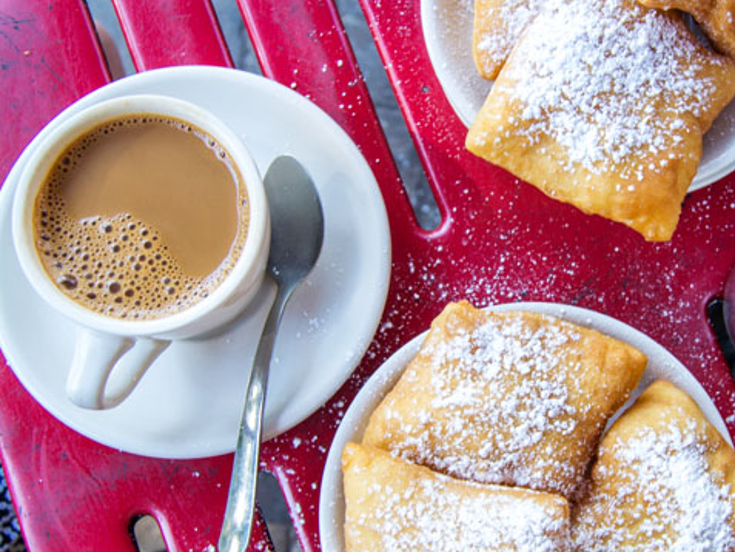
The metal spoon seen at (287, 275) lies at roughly 53.1cm from the camera.
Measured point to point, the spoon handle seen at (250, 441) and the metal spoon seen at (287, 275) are 6.3cm apart.
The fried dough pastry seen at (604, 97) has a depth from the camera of 50.1cm.
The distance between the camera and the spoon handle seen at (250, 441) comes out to 52.0cm.
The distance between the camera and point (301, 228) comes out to 53.3cm.
